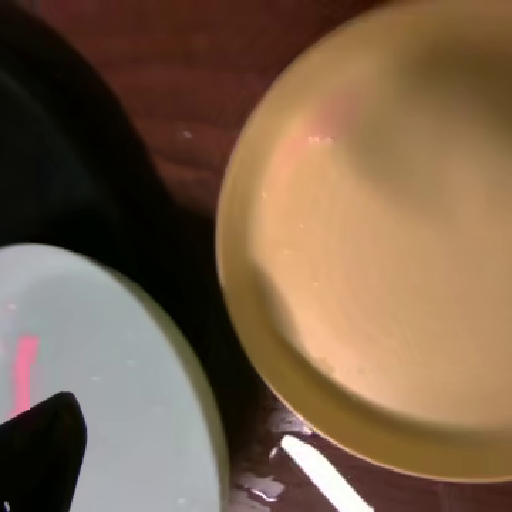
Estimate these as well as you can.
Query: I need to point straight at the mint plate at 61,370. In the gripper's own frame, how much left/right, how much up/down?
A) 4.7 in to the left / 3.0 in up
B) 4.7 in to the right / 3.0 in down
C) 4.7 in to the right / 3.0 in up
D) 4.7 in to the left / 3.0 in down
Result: D
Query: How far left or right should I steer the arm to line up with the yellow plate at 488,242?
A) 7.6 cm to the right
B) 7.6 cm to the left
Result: A
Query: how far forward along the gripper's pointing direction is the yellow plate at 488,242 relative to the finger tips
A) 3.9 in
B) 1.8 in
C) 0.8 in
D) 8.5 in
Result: A
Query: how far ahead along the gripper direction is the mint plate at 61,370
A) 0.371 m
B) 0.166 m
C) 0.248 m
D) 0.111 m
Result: D
